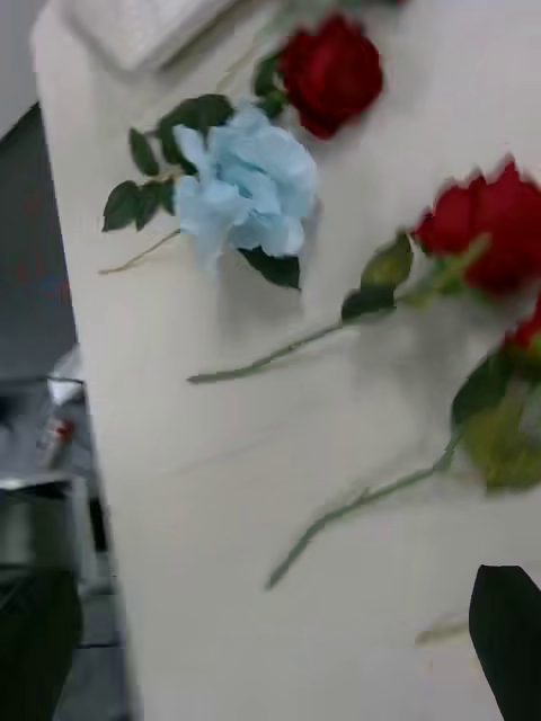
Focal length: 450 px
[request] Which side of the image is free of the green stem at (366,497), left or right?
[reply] left
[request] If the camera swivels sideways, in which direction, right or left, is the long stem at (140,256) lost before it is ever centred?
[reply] right
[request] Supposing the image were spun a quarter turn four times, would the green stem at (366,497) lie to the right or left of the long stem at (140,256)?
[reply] right
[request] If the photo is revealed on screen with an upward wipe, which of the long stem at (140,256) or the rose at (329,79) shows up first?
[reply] the long stem
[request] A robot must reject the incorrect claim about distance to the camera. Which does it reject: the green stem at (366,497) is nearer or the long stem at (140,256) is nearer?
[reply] the long stem is nearer
